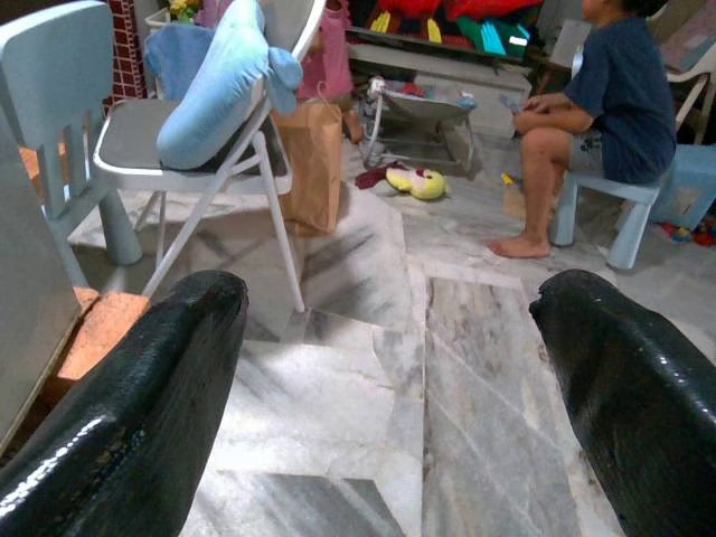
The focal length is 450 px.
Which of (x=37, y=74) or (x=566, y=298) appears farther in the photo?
(x=37, y=74)

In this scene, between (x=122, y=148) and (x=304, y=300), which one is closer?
(x=122, y=148)

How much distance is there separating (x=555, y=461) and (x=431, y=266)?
629 millimetres

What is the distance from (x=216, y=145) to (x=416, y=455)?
27.91 inches

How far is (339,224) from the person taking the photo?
148.1 centimetres

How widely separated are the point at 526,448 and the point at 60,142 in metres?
1.126

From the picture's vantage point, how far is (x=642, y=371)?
6.6 centimetres

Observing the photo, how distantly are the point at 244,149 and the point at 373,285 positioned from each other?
580 millimetres

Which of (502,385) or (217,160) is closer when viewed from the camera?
(217,160)

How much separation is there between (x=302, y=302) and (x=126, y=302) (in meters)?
0.412

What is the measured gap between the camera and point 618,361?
0.072 m

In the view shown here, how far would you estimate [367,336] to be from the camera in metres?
1.131

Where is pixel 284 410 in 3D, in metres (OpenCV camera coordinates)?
(-0.156, 0.305, 0.939)

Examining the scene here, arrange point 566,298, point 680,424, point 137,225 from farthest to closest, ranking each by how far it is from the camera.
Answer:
point 137,225
point 566,298
point 680,424

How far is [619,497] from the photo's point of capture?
7.3 cm

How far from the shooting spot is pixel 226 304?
0.280 ft

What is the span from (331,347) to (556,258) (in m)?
0.890

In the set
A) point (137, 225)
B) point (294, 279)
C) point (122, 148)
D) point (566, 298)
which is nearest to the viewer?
point (566, 298)

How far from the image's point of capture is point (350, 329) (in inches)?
44.82

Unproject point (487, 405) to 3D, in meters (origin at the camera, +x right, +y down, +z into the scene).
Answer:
(0.292, 0.325, 1.031)

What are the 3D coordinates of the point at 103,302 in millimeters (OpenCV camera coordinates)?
(-479, 73, 840)

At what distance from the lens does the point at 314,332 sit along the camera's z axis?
1110mm

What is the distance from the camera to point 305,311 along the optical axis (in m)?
1.161
